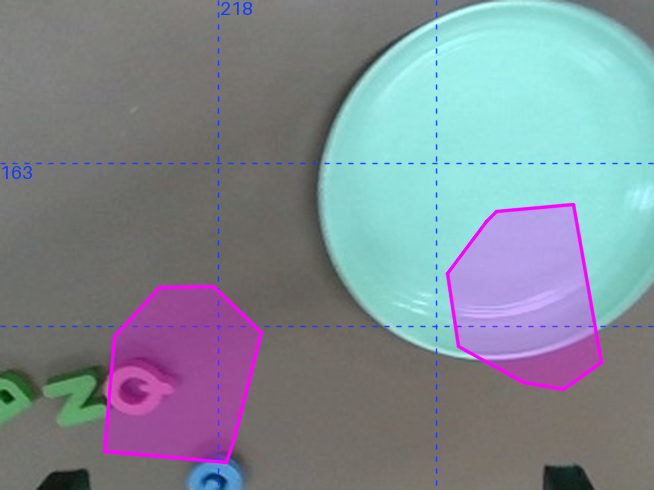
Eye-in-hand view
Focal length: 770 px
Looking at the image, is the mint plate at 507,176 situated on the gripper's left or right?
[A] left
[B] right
[B]
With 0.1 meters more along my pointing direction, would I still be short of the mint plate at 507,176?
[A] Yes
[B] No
[A]
